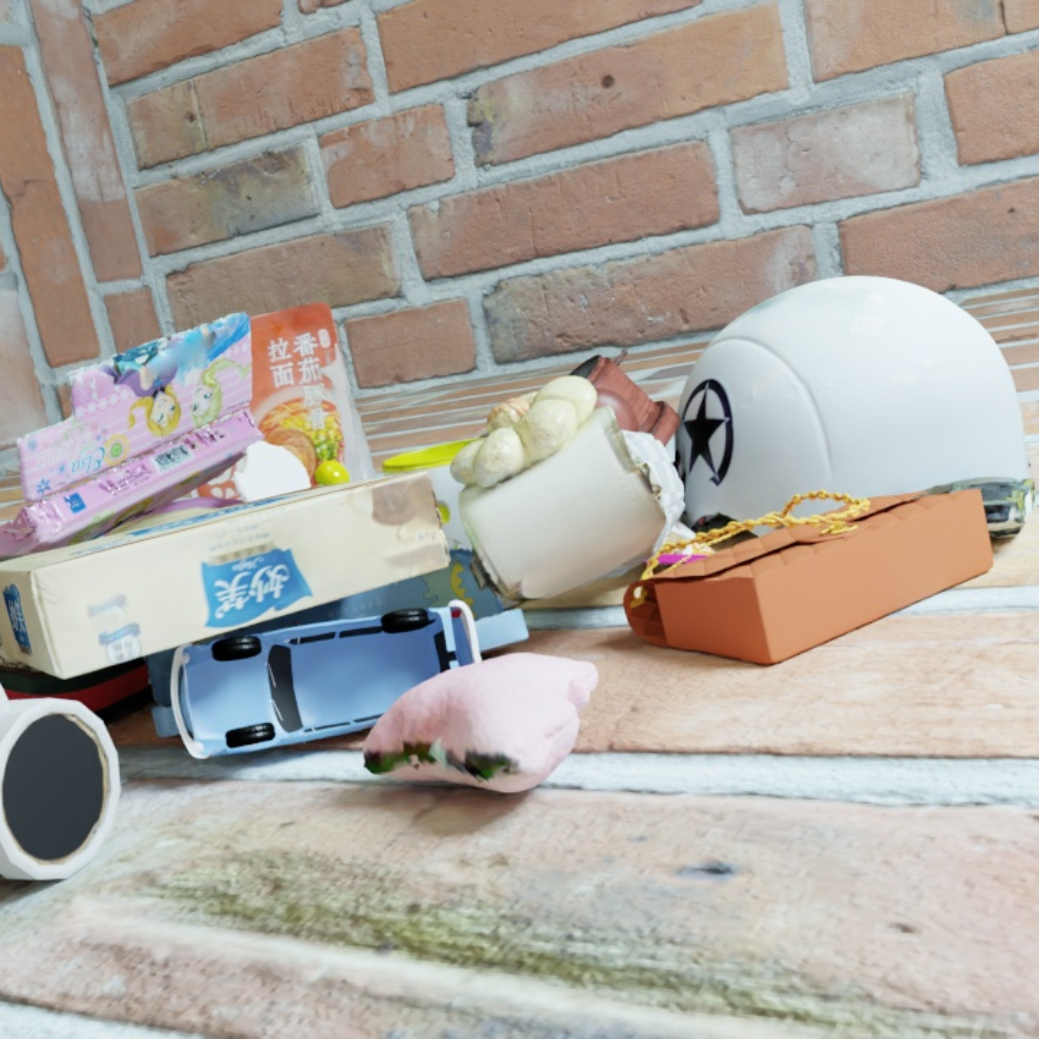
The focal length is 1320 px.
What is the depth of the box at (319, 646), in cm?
74.7
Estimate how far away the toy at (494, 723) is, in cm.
56.4
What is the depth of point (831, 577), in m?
0.69
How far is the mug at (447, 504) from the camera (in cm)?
87.7
